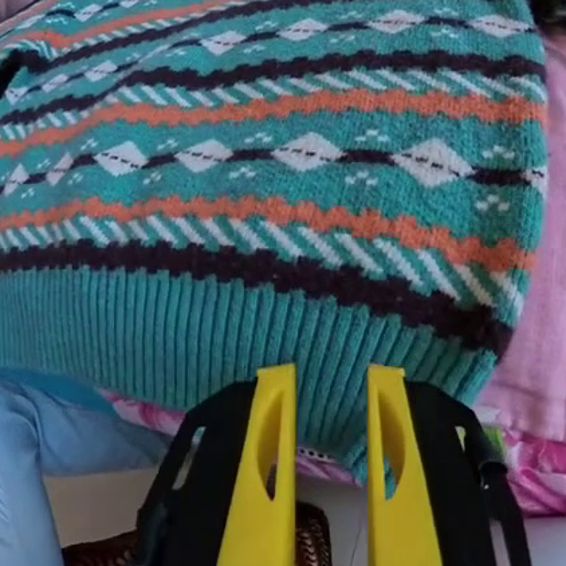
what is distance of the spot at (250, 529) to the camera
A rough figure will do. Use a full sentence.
The distance from the camera to the spot at (250, 529) is 0.06 meters.

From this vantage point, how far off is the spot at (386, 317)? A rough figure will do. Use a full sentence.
The z-distance from the camera to the spot at (386, 317) is 0.19 meters.

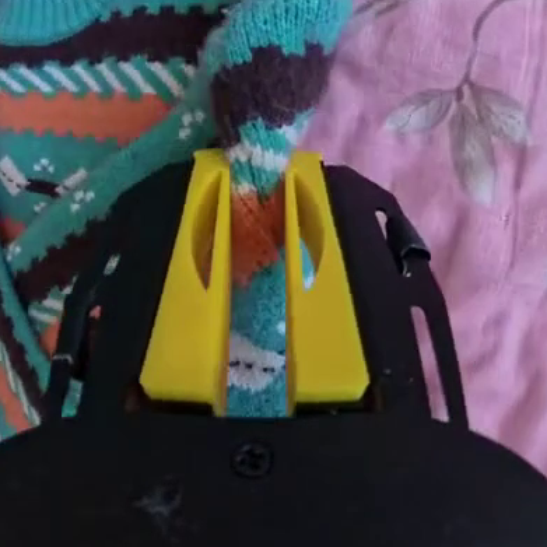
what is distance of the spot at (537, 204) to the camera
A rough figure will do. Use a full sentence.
The distance from the camera to the spot at (537, 204) is 0.16 meters.

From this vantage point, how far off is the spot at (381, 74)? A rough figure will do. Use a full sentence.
The z-distance from the camera to the spot at (381, 74) is 0.17 meters.

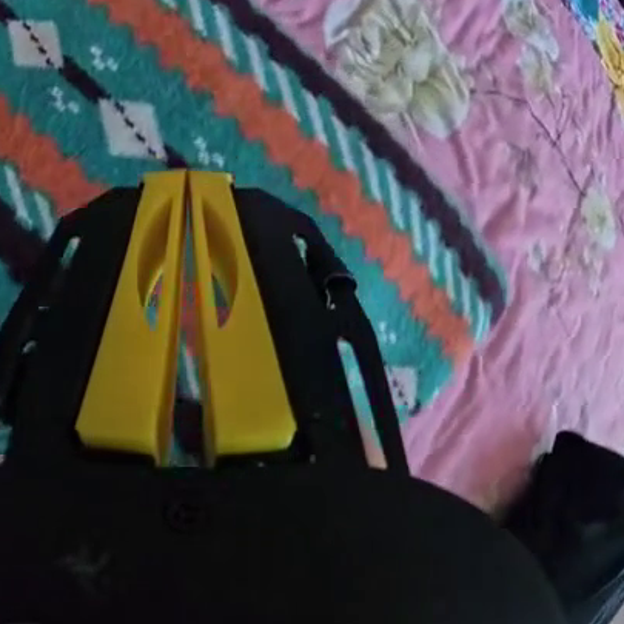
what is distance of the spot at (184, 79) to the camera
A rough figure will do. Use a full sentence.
The distance from the camera to the spot at (184, 79) is 0.19 meters.

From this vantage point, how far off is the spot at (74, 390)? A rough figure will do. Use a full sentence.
The z-distance from the camera to the spot at (74, 390) is 0.06 meters.

